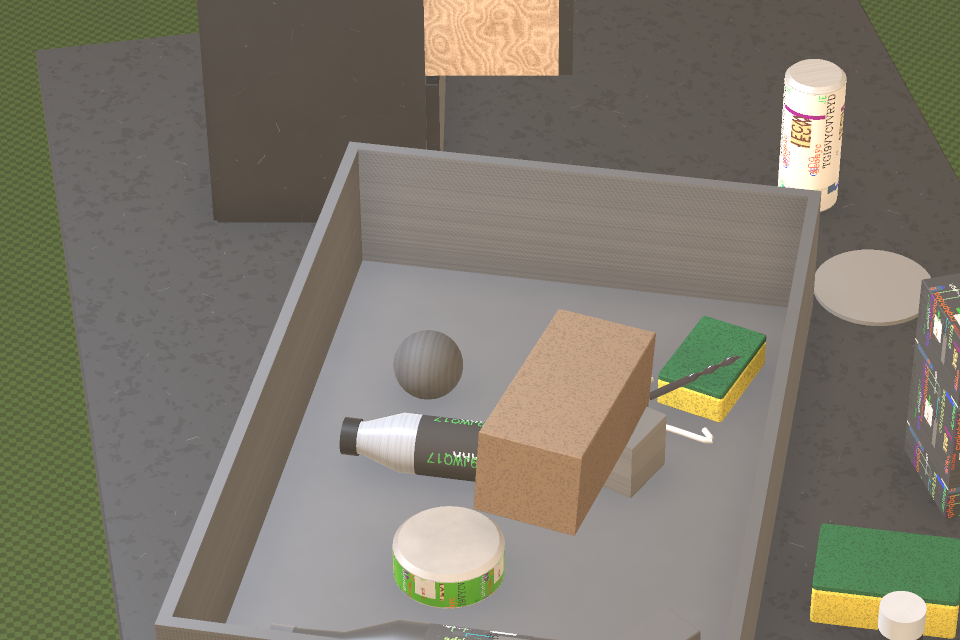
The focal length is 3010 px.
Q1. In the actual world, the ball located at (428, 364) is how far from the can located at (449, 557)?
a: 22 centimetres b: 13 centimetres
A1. a

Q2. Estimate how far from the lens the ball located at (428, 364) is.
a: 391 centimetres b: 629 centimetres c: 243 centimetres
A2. c

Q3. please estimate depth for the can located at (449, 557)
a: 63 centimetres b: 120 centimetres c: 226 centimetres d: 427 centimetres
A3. c

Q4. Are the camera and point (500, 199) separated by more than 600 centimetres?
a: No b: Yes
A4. a

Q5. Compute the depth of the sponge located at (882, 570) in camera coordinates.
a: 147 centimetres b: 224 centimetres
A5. b

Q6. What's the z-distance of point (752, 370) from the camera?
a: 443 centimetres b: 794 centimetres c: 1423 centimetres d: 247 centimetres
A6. d

